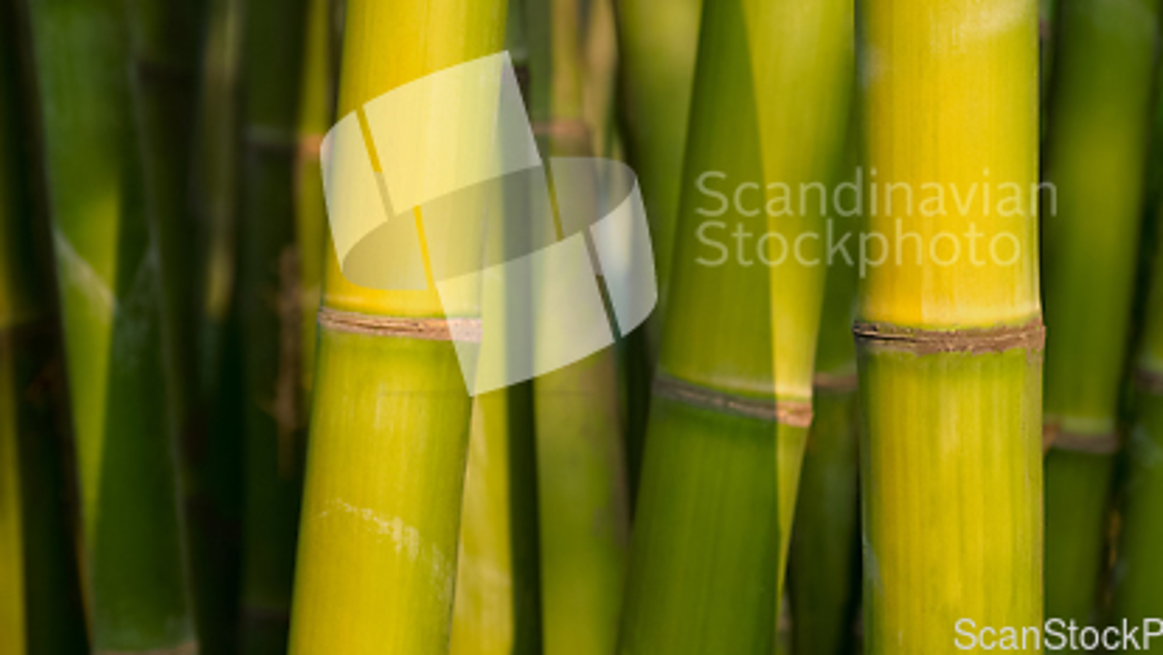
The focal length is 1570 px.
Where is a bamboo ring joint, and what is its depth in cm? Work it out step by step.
Position in the image: (950, 338)
Endpoints: (855, 338), (1043, 338)
Size in the image = 1043 - 855 = 188 px
Physical size ~ 8.0 cm
Depth = focal length * physical size / size in the image = 1570 * 8.0 / 188 = 66.8 cm
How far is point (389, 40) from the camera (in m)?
0.688
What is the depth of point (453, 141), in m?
0.693
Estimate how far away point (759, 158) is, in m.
0.757
